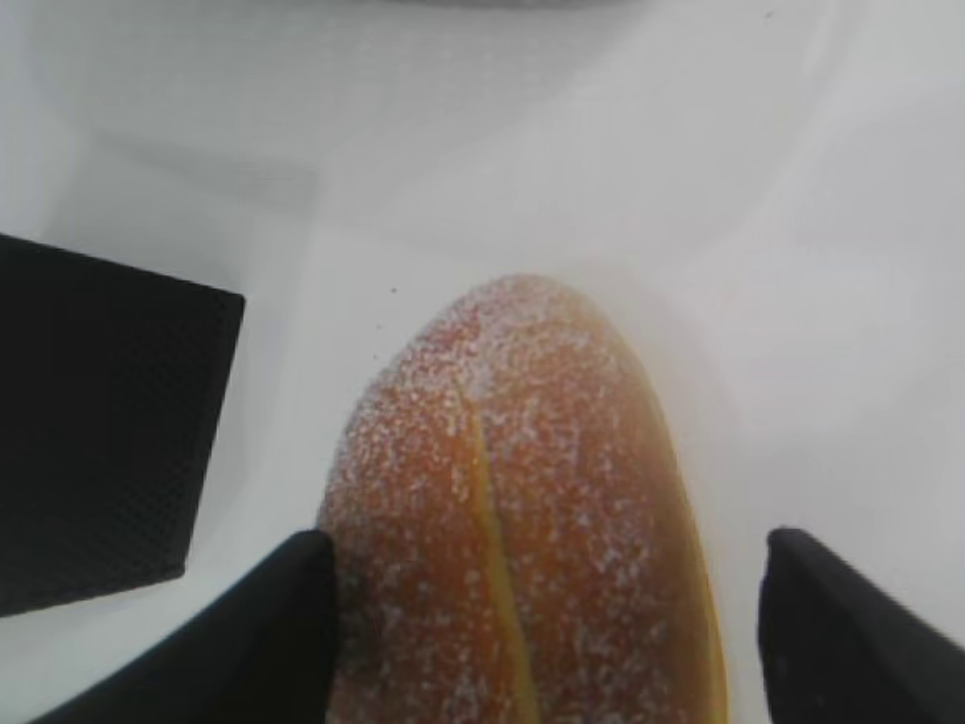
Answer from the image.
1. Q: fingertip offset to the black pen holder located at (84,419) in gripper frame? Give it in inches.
3.8 inches left / 0.1 inches up / 2.1 inches forward
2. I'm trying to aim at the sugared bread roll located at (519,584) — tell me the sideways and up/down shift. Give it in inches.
0.2 inches left / 0.4 inches up
